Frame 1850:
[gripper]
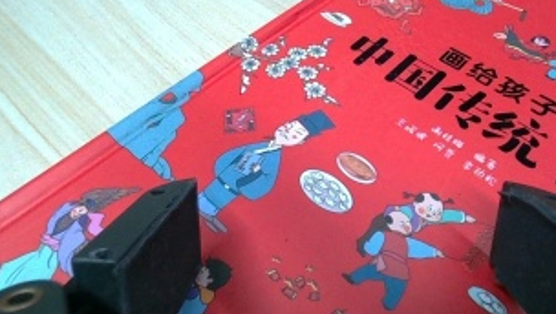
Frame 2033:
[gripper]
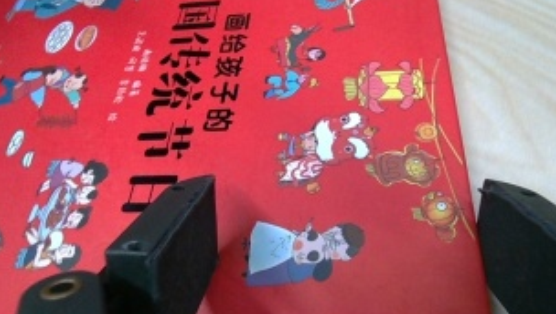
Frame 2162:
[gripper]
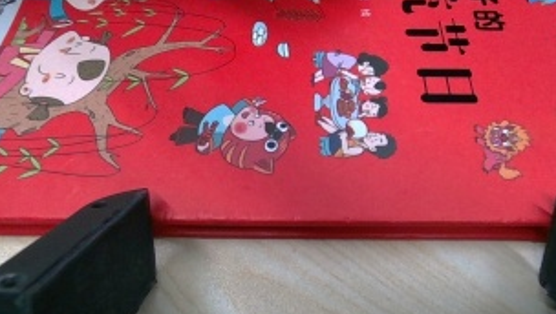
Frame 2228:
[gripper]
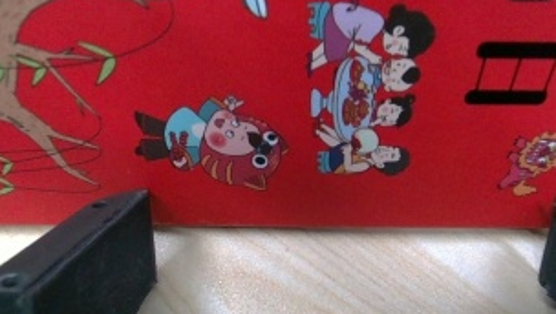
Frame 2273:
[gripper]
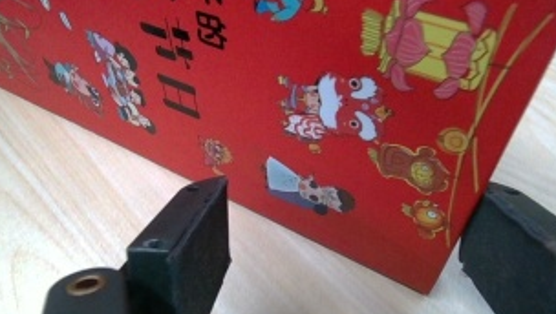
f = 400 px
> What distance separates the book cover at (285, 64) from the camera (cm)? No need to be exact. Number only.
8
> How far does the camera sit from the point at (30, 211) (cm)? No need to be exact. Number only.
15
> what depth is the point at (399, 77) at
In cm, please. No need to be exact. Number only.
7
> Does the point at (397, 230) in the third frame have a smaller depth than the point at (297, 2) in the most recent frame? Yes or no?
No.
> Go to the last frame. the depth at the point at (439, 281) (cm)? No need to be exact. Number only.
12
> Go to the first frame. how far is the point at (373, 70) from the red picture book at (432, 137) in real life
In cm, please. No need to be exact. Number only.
3
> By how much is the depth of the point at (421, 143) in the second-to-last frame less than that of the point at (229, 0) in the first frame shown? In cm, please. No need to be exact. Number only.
11
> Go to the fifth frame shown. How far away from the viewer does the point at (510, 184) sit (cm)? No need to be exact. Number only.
14
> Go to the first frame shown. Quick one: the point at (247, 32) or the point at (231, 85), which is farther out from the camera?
point at (247, 32)
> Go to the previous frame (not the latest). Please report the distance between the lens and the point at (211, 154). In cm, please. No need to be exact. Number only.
8
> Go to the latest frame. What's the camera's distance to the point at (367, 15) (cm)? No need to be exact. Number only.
7
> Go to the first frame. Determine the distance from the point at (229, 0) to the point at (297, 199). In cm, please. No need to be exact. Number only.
11
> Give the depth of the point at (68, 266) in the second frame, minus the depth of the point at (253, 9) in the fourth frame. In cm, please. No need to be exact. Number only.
4
